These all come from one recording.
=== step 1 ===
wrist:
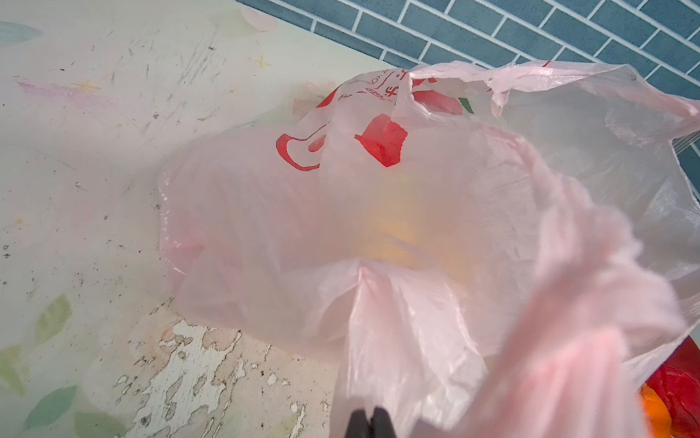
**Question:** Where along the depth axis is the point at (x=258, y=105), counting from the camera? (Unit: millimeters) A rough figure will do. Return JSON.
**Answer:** {"value_mm": 447}

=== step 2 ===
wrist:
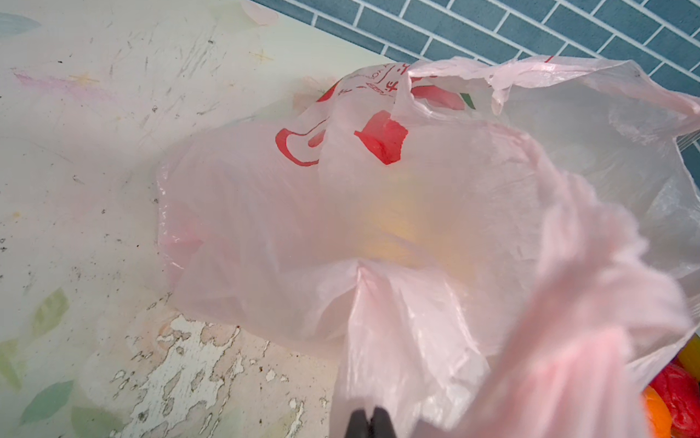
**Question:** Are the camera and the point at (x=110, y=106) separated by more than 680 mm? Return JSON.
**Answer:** {"value": false}

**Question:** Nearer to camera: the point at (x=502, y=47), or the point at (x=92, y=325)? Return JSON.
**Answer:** {"value": "point at (x=92, y=325)"}

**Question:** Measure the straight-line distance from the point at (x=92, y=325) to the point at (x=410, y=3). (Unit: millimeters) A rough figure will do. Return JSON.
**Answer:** {"value_mm": 575}

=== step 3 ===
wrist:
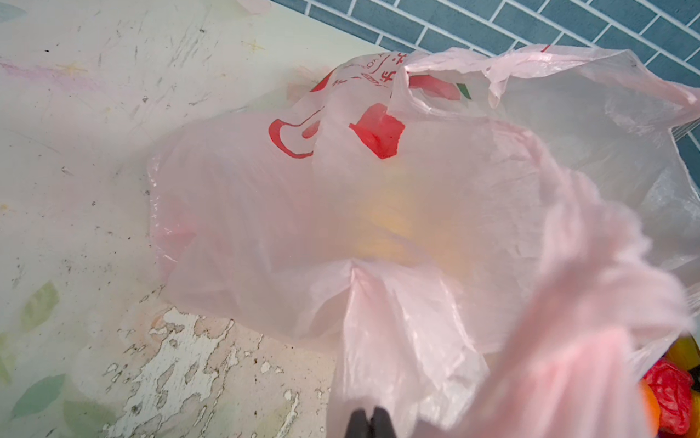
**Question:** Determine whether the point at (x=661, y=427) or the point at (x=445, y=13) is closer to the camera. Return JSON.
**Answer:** {"value": "point at (x=661, y=427)"}

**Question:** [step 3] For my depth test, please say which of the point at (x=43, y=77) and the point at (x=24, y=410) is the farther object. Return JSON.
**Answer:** {"value": "point at (x=43, y=77)"}

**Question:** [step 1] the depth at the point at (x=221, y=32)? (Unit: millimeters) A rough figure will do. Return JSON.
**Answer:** {"value_mm": 495}

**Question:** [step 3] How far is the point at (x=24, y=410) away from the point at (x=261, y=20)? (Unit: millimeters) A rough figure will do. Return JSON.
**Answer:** {"value_mm": 467}

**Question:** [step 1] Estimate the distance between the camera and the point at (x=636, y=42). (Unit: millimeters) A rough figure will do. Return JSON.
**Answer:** {"value_mm": 628}

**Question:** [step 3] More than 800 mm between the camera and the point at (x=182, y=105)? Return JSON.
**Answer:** {"value": false}

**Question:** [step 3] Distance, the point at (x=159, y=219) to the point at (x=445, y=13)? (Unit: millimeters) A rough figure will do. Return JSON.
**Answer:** {"value_mm": 536}

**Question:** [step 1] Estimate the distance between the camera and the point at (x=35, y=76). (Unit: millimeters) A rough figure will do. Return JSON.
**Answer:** {"value_mm": 359}

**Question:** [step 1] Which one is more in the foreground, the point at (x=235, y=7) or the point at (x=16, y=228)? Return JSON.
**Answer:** {"value": "point at (x=16, y=228)"}

